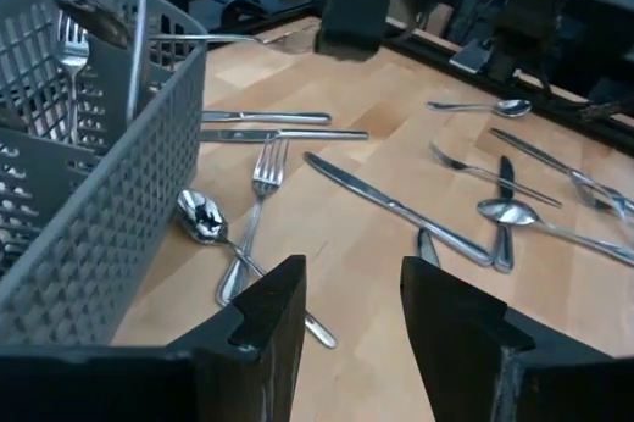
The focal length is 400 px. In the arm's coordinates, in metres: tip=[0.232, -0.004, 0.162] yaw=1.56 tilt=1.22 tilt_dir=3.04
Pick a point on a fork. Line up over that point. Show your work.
Fork: at (68, 56)
Spot straight below the gripper: below the image
Gap right in the image ~ -0.158 m
Gap up in the image ~ 0.186 m
Image right, in the arm's axes = (cos(yaw), sin(yaw)) = (cos(1.56), sin(1.56)) = (0.011, 1.000)
Image up, in the arm's axes = (-sin(yaw), cos(yaw)) = (-1.000, 0.011)
Move = gap right * image right + gap up * image up = -0.158 * (0.011, 1.000) + 0.186 * (-1.000, 0.011) = (-0.188, -0.156) m
Target = tip + move = (0.232, -0.004) + (-0.188, -0.156) = (0.044, -0.160) m
Distance to move = sqrt((-0.188)**2 + (-0.156)**2) = 0.244 m
Lined up already (within 0.02 m)? 0.244 >= 0.02, so no
